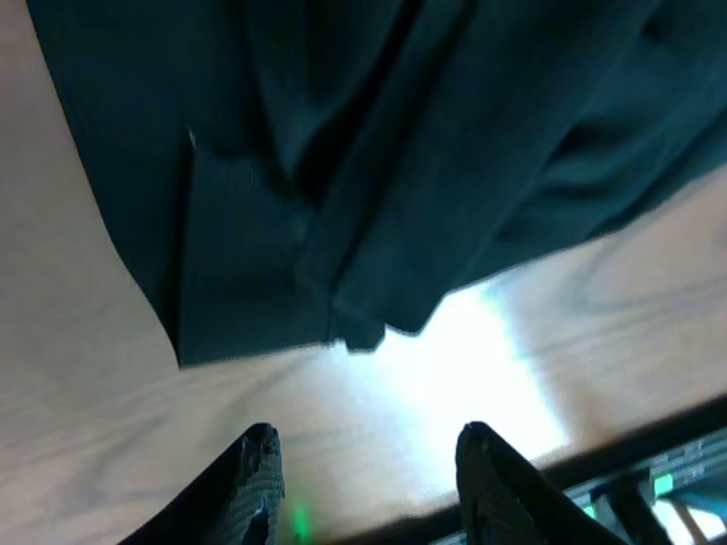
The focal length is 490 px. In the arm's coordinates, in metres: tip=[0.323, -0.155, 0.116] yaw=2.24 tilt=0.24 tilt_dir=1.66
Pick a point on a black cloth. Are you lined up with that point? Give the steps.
Black cloth: pixel (347, 152)
Going straight down, the gripper lands at: (306, 185)
Offset right in the picture: about 0.012 m
Offset up in the picture: about 0.025 m
Picture right, in the arm's axes = (cos(yaw), sin(yaw)) = (cos(2.24), sin(2.24)) = (-0.620, 0.784)
Picture up, in the arm's axes = (-sin(yaw), cos(yaw)) = (-0.784, -0.620)
Move = offset right * picture right + offset up * picture up = 0.012 * (-0.620, 0.784) + 0.025 * (-0.784, -0.620) = (-0.027, -0.006) m
Goal = tip + move = (0.323, -0.155) + (-0.027, -0.006) = (0.296, -0.161) m
Distance to move = sqrt((-0.027)^2 + (-0.006)^2) = 0.028 m
Lined up (within 0.02 m)? 0.028 >= 0.02, so no
